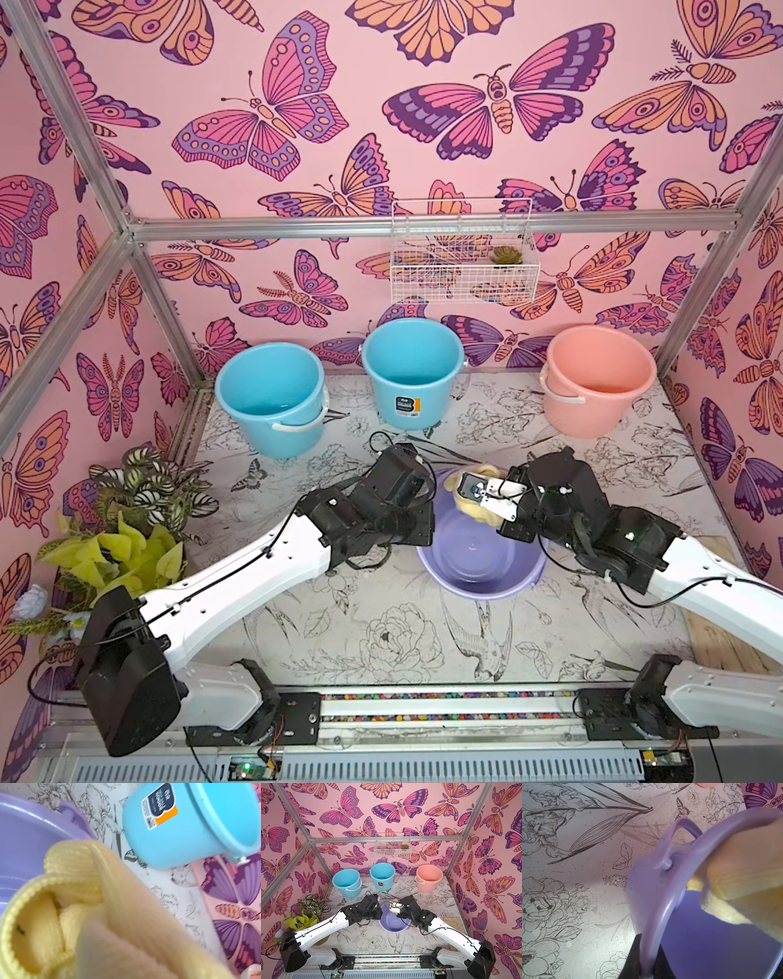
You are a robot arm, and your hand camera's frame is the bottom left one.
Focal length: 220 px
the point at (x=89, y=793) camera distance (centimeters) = 41
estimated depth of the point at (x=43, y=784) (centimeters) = 35
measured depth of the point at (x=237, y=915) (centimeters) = 58
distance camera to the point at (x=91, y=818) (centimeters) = 40
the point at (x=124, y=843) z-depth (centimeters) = 44
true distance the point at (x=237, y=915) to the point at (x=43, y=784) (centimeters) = 51
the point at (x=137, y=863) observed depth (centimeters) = 46
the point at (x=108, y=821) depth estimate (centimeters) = 43
